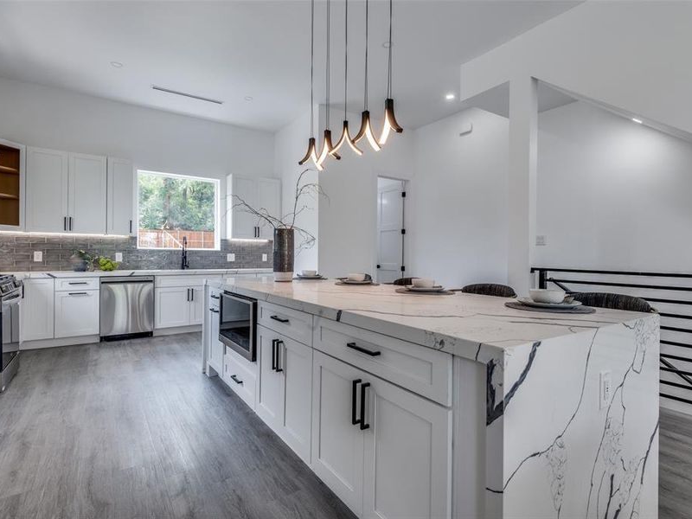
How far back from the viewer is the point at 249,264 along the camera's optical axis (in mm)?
6110

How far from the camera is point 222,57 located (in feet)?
12.7

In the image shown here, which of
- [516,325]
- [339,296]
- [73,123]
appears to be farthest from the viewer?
[73,123]

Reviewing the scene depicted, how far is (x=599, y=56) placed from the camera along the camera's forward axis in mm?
2908

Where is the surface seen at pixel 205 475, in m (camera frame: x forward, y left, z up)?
(1.89, 0.71, -1.09)

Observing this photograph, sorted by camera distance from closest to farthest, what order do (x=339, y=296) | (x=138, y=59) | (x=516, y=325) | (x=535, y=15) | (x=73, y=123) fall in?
(x=516, y=325)
(x=339, y=296)
(x=535, y=15)
(x=138, y=59)
(x=73, y=123)

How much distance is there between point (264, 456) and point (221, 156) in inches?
192

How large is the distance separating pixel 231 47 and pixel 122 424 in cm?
342

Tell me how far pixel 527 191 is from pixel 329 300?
2376 millimetres

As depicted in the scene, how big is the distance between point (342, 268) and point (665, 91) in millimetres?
3758

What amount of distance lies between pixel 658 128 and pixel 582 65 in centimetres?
75

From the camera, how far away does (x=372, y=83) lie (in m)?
4.43

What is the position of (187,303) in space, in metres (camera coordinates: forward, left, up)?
(5.06, 2.14, -0.59)

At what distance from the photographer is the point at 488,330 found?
43.7 inches

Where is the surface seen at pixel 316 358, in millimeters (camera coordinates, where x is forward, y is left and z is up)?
(1708, 135, -452)

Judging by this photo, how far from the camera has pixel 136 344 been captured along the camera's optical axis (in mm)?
4480

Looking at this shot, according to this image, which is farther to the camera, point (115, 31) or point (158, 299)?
point (158, 299)

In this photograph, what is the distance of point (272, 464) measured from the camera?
78.3 inches

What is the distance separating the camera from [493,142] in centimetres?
472

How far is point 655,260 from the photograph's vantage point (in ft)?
11.1

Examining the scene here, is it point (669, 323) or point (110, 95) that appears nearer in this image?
point (669, 323)

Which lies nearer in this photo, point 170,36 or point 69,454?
point 69,454

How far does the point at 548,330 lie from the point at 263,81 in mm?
4309
